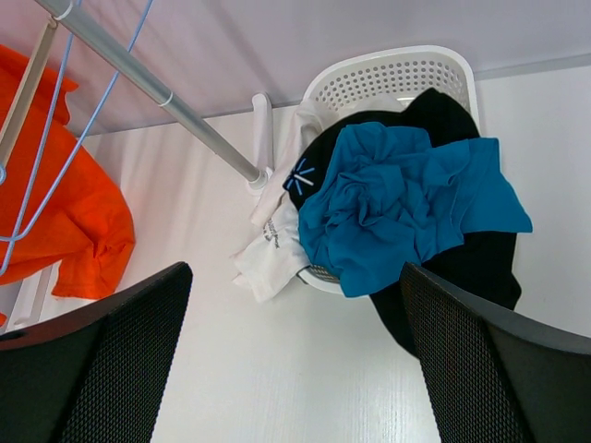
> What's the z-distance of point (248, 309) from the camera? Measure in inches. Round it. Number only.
22
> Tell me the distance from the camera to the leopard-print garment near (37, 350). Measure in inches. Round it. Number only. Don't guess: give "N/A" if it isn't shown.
N/A
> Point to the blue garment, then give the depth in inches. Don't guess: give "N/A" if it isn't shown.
(387, 212), 17 in
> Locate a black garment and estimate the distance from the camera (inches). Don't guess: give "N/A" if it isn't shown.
(479, 267), 15 in
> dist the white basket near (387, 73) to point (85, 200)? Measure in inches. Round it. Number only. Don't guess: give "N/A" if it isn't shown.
24
